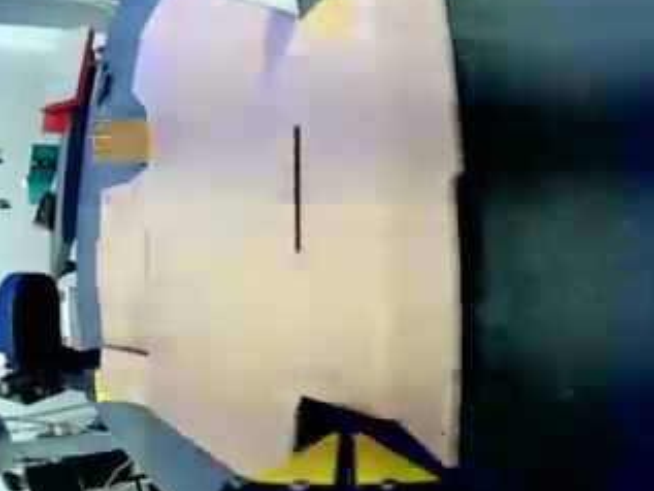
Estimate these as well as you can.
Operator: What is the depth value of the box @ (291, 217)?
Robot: Around 0.147 m.
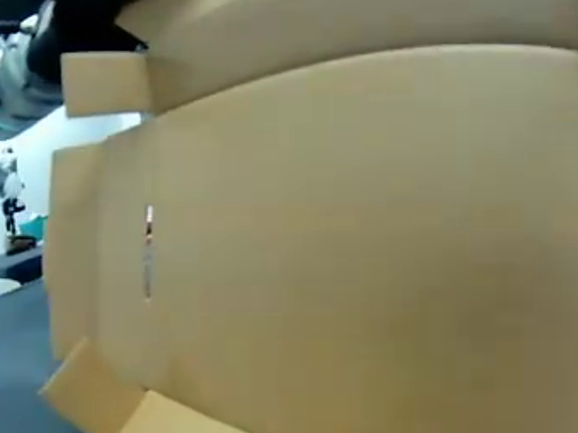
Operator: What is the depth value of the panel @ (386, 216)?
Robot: Around 0.097 m.
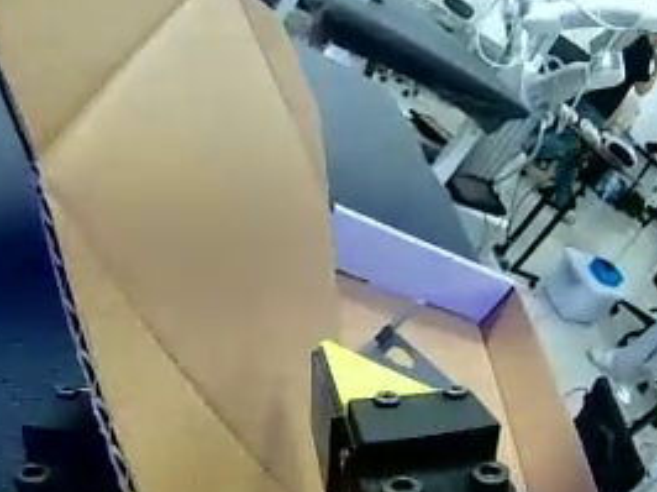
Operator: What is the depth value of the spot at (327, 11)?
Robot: Around 1.196 m.
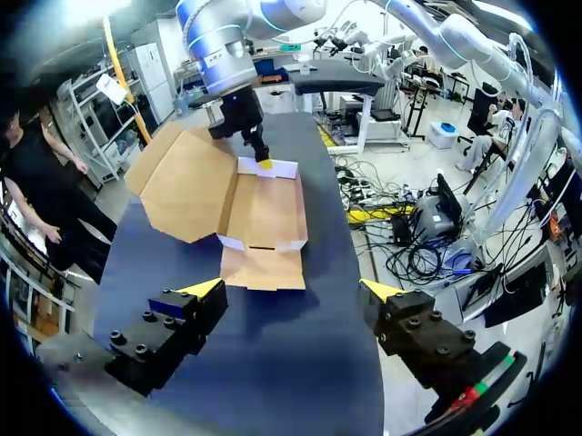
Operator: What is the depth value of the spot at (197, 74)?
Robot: Around 3.123 m.
